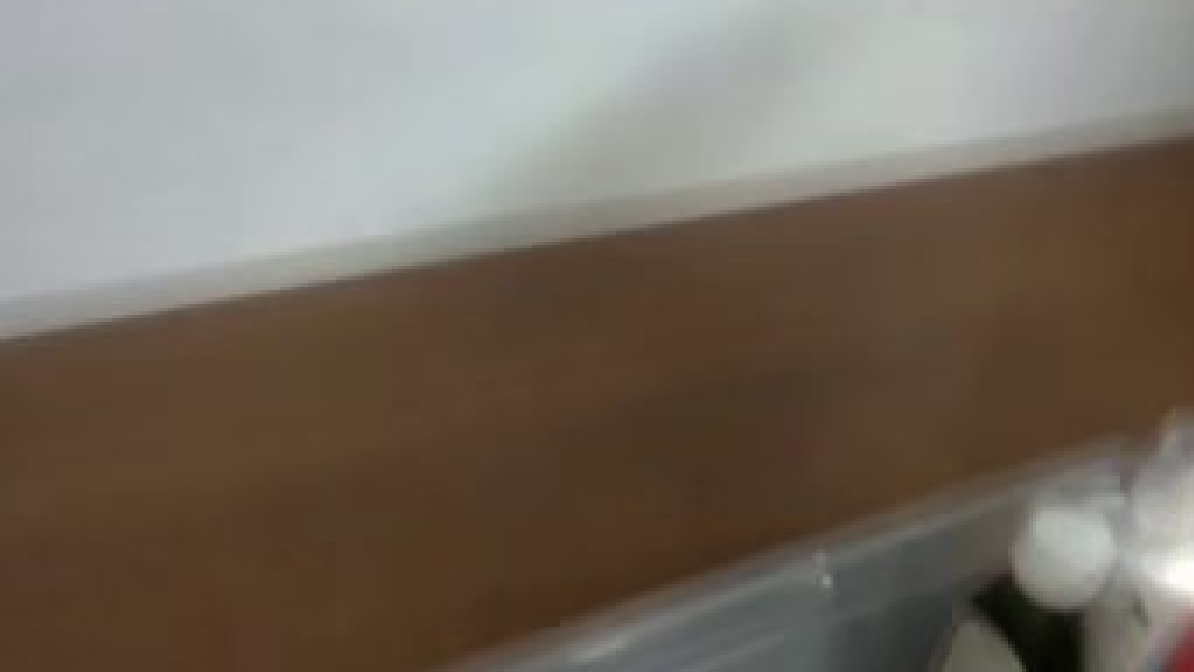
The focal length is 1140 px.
**how wide the white cap @ 1062,547 is (centimetres)?**
3.2 centimetres

**At what distance from the camera does the white cap @ 1062,547 appear (centimetres)?**
38.3 centimetres

